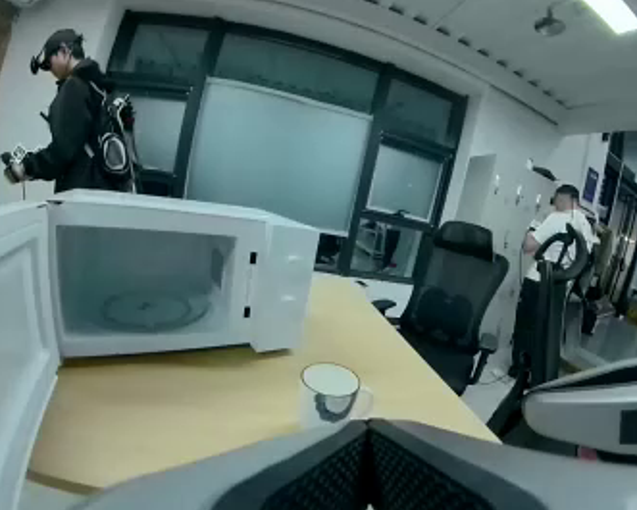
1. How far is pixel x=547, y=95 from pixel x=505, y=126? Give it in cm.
81
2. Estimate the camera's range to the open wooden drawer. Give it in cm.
Not in the image
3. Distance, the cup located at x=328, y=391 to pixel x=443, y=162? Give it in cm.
316
